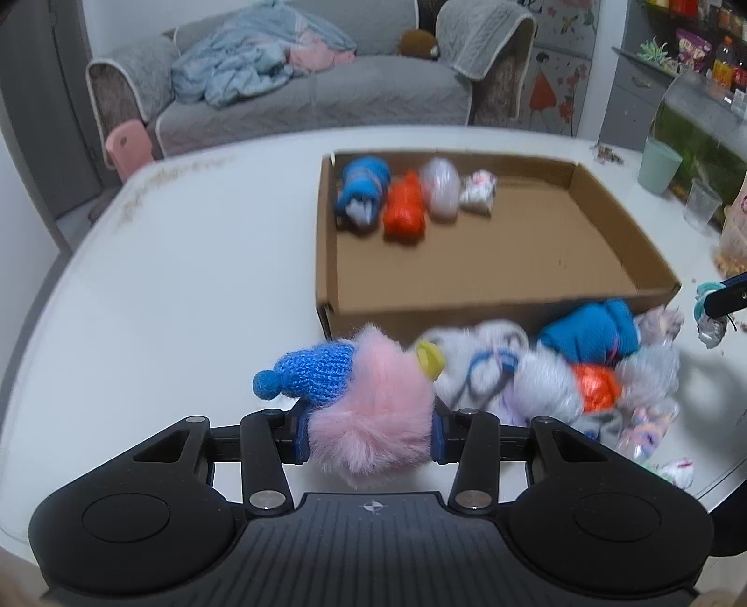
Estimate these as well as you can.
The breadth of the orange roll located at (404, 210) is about 4.0 cm.
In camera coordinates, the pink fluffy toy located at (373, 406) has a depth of 12.0 cm.
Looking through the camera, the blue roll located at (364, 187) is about 31.1 cm away.
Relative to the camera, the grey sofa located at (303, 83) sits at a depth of 102.6 cm.
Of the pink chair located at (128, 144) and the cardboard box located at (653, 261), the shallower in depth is the cardboard box.
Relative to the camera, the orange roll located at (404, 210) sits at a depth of 30.7 cm.
